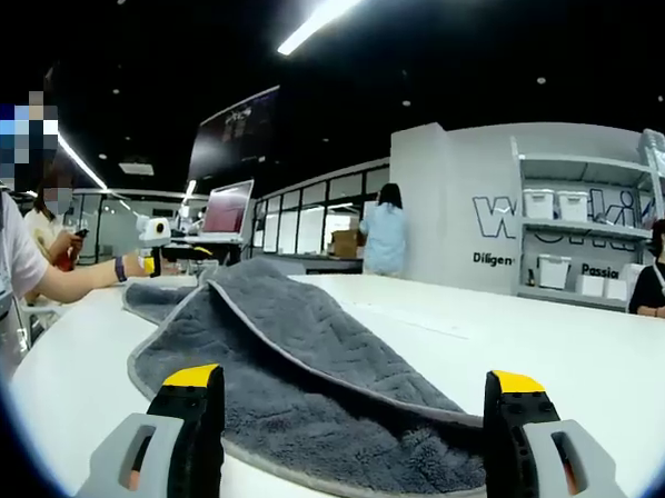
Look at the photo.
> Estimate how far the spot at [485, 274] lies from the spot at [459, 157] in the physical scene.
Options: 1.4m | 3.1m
1.4m
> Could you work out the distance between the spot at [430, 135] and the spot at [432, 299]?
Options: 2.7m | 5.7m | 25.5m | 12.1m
2.7m
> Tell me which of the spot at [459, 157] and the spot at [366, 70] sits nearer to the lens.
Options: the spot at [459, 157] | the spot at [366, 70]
the spot at [366, 70]
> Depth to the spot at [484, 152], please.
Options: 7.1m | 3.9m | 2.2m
2.2m
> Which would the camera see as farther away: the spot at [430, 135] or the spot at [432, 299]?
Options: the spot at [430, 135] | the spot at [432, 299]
the spot at [430, 135]
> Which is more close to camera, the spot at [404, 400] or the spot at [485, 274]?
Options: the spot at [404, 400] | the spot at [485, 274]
the spot at [404, 400]
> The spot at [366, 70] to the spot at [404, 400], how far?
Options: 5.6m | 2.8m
2.8m
